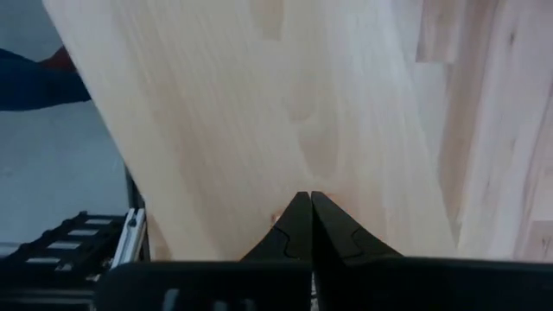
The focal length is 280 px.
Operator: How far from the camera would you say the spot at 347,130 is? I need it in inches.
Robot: Approximately 7.0 inches.
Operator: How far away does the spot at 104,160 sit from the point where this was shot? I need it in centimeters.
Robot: Approximately 116.8 centimeters.
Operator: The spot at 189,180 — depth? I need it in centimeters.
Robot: Approximately 18.8 centimeters.
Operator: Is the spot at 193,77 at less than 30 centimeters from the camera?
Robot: Yes.
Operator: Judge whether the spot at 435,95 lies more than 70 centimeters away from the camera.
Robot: No.
